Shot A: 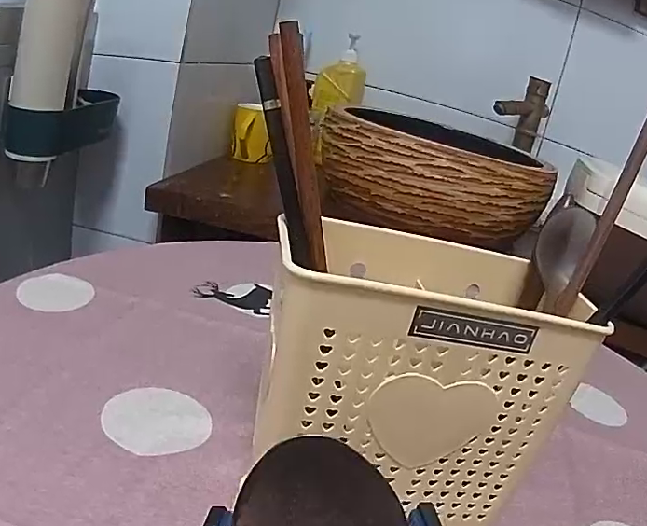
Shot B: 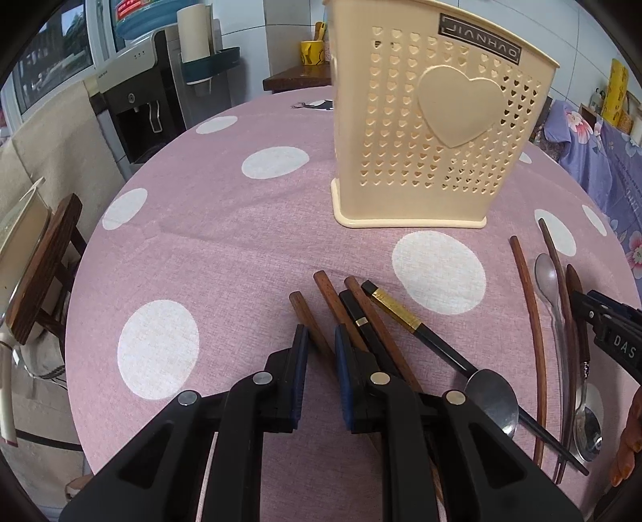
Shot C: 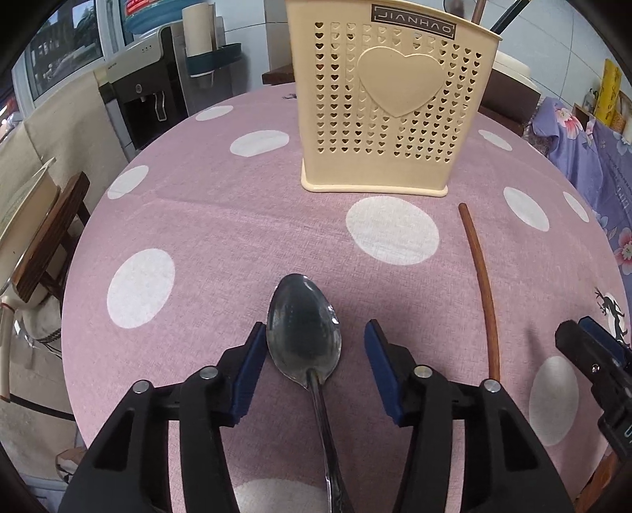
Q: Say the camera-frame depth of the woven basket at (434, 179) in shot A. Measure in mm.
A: ~759 mm
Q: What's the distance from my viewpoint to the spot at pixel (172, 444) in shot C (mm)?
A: ~87 mm
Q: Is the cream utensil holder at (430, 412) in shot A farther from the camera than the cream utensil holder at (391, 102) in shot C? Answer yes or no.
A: yes
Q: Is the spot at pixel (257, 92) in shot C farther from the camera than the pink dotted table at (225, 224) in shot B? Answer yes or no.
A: yes
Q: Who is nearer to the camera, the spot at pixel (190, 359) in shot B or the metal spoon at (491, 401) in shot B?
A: the metal spoon at (491, 401) in shot B
